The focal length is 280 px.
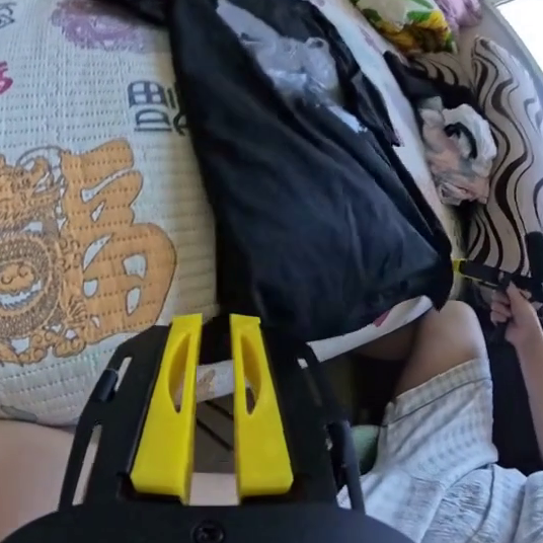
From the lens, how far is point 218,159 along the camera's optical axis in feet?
1.026

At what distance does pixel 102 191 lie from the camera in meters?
0.245

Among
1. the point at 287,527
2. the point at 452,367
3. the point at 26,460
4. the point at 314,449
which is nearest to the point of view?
the point at 287,527

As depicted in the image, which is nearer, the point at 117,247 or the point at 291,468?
the point at 291,468

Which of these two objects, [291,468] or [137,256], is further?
[137,256]

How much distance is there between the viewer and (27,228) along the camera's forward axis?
0.193 meters

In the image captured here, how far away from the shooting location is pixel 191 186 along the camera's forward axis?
309mm

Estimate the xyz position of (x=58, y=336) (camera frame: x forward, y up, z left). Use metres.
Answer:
(0.197, -0.053, 0.185)

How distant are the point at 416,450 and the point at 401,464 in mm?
42

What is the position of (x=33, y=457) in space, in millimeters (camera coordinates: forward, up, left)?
(160, -166, 212)

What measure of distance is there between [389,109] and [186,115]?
663mm

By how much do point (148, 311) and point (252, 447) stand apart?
0.224 m

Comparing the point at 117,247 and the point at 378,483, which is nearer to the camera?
the point at 117,247

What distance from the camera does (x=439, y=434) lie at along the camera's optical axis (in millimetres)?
417

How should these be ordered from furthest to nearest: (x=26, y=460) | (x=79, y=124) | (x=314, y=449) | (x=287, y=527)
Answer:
(x=79, y=124) > (x=26, y=460) > (x=314, y=449) > (x=287, y=527)

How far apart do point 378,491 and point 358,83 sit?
77.6cm

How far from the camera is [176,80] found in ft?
1.049

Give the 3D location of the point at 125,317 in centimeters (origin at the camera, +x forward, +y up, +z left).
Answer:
(24.0, -4.1, 13.6)

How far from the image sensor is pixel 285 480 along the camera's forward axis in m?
0.056

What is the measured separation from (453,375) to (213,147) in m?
0.631

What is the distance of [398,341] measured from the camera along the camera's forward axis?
75.8 centimetres

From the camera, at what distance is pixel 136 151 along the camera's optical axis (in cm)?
27.3

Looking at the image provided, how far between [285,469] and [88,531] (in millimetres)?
48
